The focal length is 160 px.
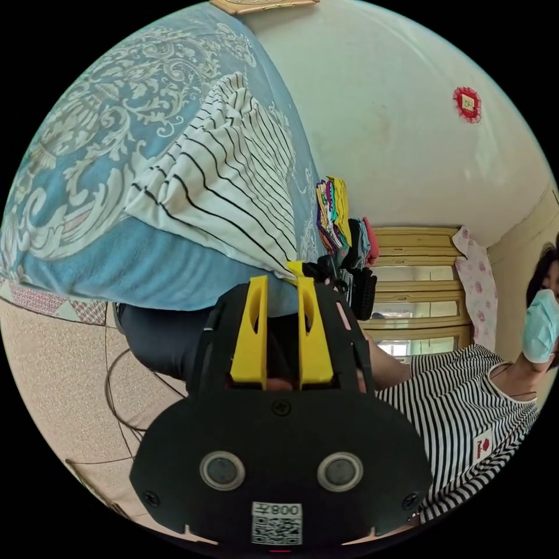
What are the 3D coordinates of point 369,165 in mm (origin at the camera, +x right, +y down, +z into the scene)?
(836, -1136, 1171)

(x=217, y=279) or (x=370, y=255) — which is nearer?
(x=217, y=279)

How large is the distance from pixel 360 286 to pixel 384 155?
4.321 feet

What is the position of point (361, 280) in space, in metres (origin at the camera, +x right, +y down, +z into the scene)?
(0.847, -0.039, 1.603)

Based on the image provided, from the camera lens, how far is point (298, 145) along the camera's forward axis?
0.77 m

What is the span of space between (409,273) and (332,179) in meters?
1.71

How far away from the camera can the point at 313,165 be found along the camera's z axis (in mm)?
1207

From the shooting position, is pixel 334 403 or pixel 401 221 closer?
pixel 334 403

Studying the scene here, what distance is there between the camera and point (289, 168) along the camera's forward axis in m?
0.61

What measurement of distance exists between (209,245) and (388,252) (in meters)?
2.41

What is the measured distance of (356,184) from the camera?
1.46 m

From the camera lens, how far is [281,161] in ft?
1.58

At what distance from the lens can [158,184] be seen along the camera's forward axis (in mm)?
136

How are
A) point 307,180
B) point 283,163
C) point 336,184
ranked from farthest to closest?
1. point 336,184
2. point 307,180
3. point 283,163

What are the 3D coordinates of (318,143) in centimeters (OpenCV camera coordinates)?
(31.2, -118.1, 104.5)

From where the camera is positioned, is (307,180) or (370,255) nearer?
(307,180)

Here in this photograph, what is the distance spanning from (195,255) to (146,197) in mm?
99

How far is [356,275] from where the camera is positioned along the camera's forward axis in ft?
5.44

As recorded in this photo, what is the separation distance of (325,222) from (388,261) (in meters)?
1.39

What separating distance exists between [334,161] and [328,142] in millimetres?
222

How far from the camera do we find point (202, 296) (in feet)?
0.78

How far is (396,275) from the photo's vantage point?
1.97m

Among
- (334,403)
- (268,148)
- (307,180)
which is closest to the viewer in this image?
(334,403)
